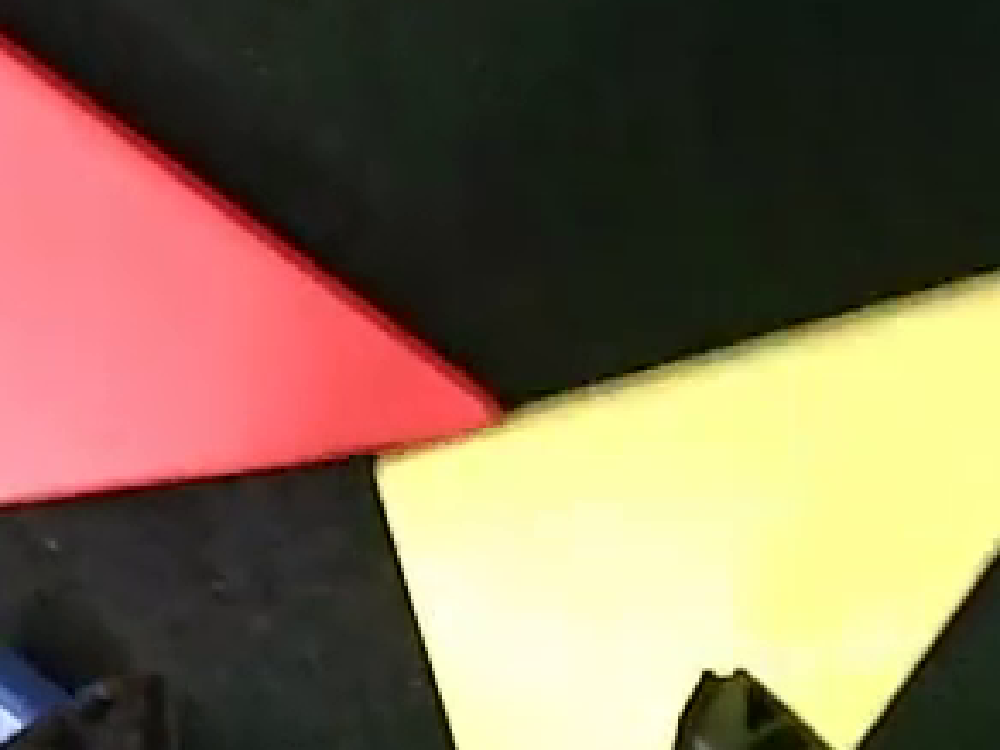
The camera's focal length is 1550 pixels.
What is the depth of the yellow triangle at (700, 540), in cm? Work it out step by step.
Real span ≈ 4.4 cm
Opposite edges: (522, 411), (902, 687)
Apparent span = √((902 - 522)² + (687 - 411)²) = 470 px
Distance = focal length · real span / apparent span = 1550 · 4.4 / 470 = 14.5 cm
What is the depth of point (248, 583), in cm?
15.3
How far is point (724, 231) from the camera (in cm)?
13.7
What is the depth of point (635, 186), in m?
0.137
